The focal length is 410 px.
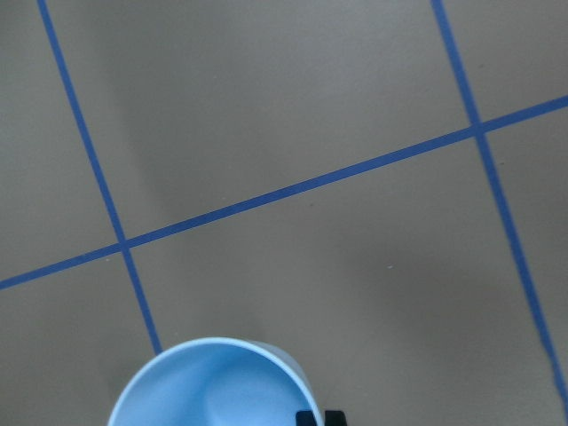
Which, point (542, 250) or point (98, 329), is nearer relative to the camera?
point (542, 250)

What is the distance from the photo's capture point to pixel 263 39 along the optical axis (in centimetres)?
42.4

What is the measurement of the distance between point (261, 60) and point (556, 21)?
282mm

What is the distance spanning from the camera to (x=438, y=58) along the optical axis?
0.398 m

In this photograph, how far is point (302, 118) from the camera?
42.3cm

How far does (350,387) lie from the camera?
0.435 metres

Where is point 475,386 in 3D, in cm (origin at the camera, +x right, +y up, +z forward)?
(19.4, -17.8, 41.5)

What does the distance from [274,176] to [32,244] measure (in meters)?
0.303

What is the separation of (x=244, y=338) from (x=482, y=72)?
365 millimetres

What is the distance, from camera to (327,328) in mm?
435

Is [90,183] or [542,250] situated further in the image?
[90,183]

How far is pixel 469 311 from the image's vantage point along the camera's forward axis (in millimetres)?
410

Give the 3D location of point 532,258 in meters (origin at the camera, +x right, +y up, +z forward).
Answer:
(0.241, -0.046, 0.398)

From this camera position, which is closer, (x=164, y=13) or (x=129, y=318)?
(x=164, y=13)

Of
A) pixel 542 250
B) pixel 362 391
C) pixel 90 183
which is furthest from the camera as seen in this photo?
pixel 90 183

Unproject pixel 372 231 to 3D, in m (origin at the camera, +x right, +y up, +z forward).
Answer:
(0.090, -0.020, 0.420)

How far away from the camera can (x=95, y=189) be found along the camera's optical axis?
46.5cm

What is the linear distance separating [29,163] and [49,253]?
10.7 centimetres

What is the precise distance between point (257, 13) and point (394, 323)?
35.0 cm

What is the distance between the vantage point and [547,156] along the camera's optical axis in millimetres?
390

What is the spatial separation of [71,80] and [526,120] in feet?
1.576

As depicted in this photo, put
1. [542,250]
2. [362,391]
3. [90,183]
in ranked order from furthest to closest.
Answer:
[90,183] > [362,391] > [542,250]

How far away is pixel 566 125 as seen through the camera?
385 millimetres
